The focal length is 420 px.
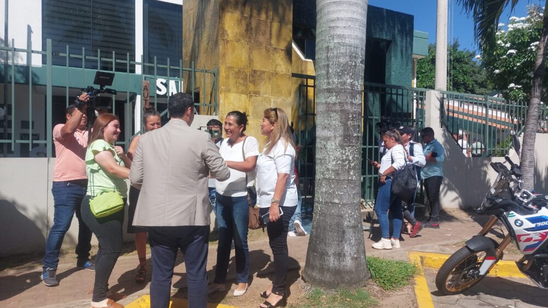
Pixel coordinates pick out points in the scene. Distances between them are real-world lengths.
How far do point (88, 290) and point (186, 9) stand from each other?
18.6 ft

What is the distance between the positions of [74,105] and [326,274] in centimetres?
311

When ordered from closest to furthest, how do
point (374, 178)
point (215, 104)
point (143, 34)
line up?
point (215, 104), point (374, 178), point (143, 34)

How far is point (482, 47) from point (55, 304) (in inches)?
305

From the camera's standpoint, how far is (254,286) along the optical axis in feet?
14.2

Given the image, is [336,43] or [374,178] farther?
[374,178]

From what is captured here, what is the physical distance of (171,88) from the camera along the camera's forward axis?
7.16 m

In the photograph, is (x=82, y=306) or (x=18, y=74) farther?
(x=18, y=74)

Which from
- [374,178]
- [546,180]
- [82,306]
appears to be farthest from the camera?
[546,180]

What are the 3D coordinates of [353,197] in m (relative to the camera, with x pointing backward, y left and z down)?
(-3.98, -0.75, 0.41)

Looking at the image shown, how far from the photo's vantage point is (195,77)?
739 centimetres

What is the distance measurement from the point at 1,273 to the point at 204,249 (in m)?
3.05

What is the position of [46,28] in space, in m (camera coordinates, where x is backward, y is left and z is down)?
(-12.43, 6.69, -3.71)

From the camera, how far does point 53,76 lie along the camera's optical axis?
20.3ft

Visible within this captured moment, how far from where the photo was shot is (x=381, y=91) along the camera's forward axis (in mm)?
9039

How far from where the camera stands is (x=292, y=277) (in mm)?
4605

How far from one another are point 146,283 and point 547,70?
48.2 feet

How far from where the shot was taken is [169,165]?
3.04 metres

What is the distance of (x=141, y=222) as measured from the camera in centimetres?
305

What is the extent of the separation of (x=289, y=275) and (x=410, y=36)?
7.16 metres

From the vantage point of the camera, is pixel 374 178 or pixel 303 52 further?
pixel 303 52

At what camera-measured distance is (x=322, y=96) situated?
4.00 metres

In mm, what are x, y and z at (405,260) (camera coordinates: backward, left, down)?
(-5188, -1621, 1307)
